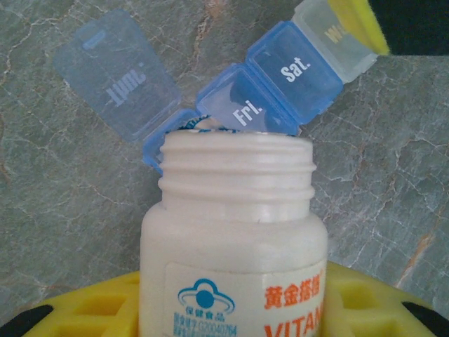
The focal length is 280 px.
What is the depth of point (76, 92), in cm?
12.3
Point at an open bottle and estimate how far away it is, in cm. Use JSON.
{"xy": [235, 210], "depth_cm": 5.5}
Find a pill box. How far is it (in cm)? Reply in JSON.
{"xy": [281, 77], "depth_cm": 11.5}
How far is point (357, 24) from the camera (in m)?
0.096
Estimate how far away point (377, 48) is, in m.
0.094
